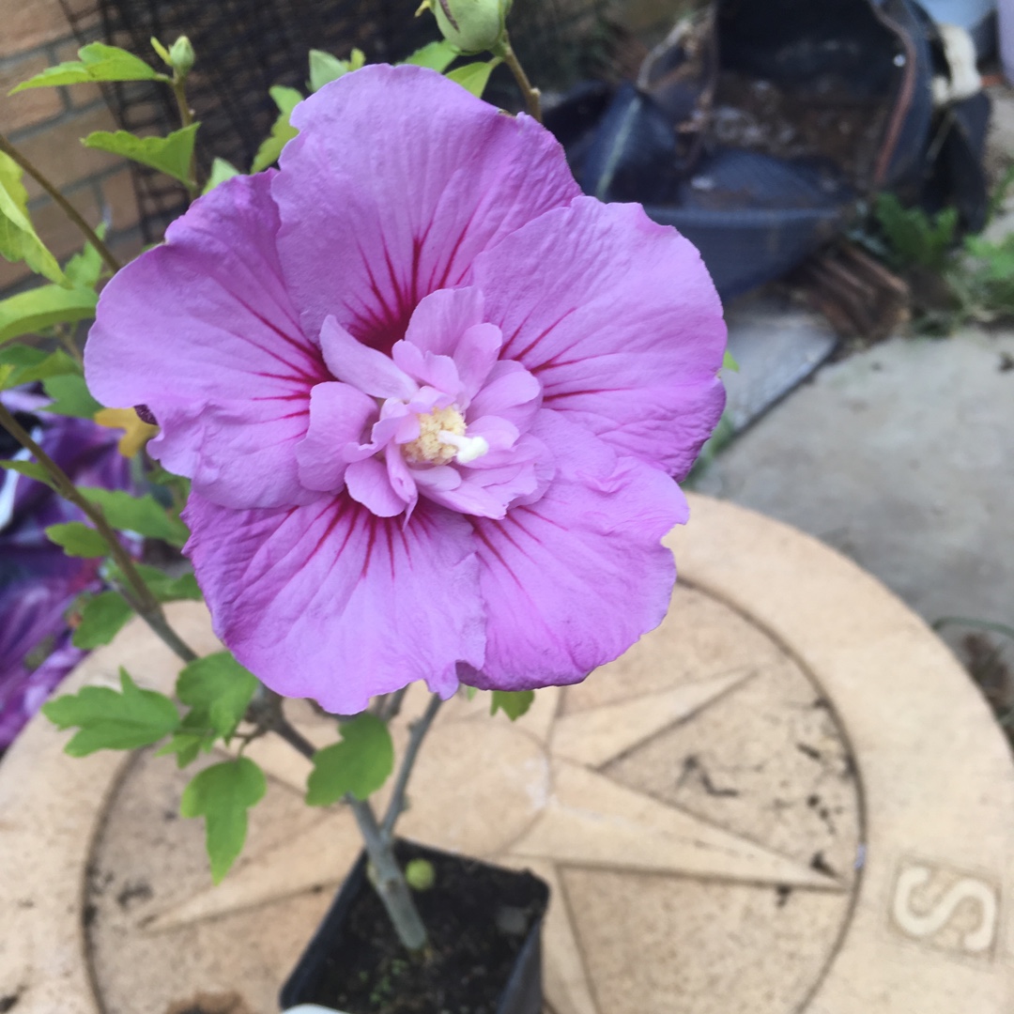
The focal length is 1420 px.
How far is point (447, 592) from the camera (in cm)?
25.4
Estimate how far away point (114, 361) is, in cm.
23.4
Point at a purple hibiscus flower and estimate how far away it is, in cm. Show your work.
Pixel: (421, 395)
Opposite edges: (294, 112), (553, 680)
Size in pixels = √((553 - 294)² + (680 - 112)²) = 624 px
Real size ≈ 11.1 cm
Depth = focal length · real size / size in pixels = 1420 · 11.1 / 624 = 25.3 cm
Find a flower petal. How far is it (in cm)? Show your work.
Pixel: (213, 346)
Opposite edges: (194, 204), (235, 505)
Size in pixels = √((235 - 194)² + (505 - 204)²) = 304 px
Real size ≈ 5.1 cm
Depth = focal length · real size / size in pixels = 1420 · 5.1 / 304 = 23.8 cm
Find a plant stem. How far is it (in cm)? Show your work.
Pixel: (370, 826)
Opposite edges: (273, 691), (425, 944)
Size in pixels = √((425 - 273)² + (944 - 691)²) = 295 px
Real size ≈ 7.9 cm
Depth = focal length · real size / size in pixels = 1420 · 7.9 / 295 = 38.0 cm
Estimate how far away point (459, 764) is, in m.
0.48
